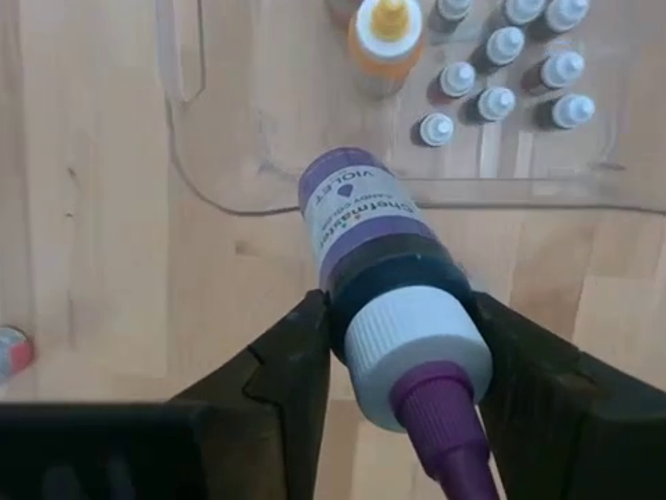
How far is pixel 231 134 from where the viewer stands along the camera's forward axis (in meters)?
0.287

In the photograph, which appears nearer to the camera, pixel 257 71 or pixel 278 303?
pixel 257 71

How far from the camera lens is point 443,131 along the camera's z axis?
0.263m

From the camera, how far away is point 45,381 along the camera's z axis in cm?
32.6

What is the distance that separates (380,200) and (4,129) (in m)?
0.289

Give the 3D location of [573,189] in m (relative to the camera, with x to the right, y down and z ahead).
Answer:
(0.154, -0.039, 0.281)

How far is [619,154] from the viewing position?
275 mm

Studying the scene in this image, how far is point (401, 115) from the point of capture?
27.9 centimetres

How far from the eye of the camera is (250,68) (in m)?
0.279

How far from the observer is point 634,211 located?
281 mm

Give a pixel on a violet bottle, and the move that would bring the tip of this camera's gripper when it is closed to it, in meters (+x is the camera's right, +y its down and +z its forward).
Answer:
[373, 257], offset (-0.006, -0.017, -0.007)

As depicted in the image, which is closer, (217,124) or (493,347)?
(493,347)

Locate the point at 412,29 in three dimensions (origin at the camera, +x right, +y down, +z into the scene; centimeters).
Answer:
(3.2, -8.8, 17.8)

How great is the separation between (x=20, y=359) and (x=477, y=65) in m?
0.353

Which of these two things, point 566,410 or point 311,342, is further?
point 311,342

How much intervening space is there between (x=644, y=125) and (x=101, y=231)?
0.354 meters

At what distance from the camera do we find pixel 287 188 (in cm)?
29.1

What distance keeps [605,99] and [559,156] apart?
0.141 feet
